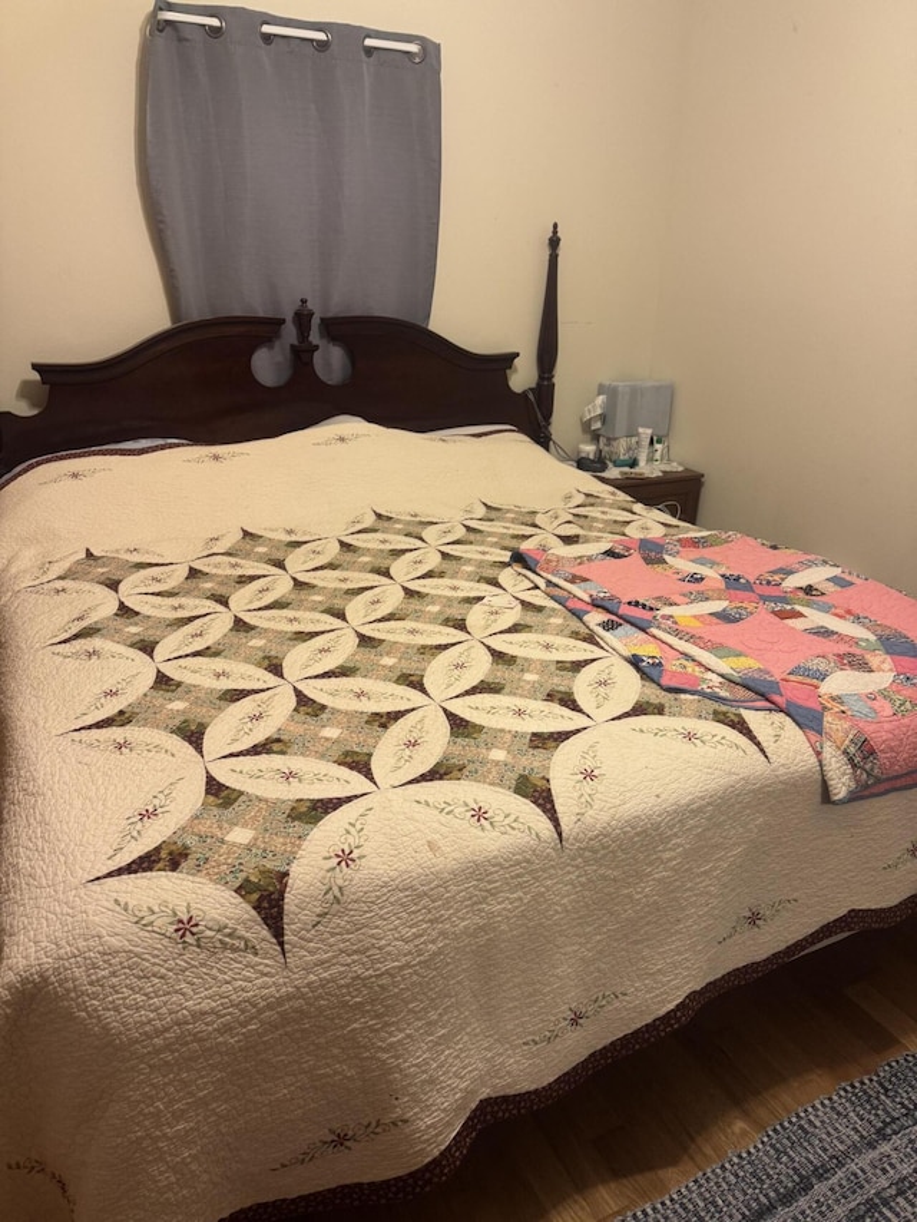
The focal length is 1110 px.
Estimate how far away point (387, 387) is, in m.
3.452
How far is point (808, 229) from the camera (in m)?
3.372
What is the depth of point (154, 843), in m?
1.786
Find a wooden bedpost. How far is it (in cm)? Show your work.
Location: (546, 344)
Edges: (543, 444), (555, 221)
Apparent size = sqrt((555 - 543)**2 + (444 - 221)**2) = 223 px
Real size ~ 75.0 cm
Distance from the camera = focal length * real size / apparent size = 1110 * 75.0 / 223 = 373.3 cm
